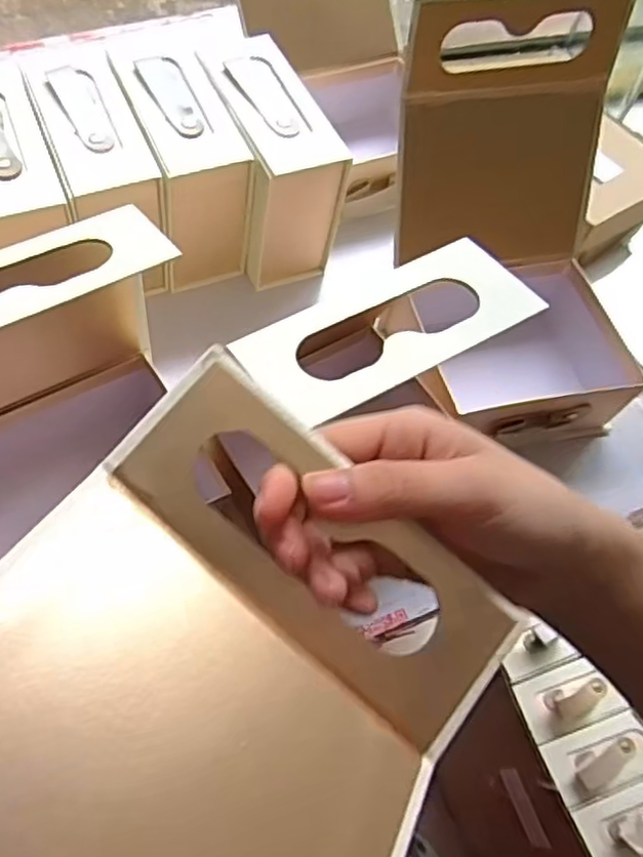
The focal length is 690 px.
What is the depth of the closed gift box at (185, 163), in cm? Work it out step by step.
Endpoints: (157, 38), (219, 281)
Physical size ≈ 18.6 cm
Size in the image = √((219 - 157)² + (281 - 38)²) = 251 px
Distance = focal length × physical size / size in the image = 690 × 18.6 / 251 = 51.1 cm
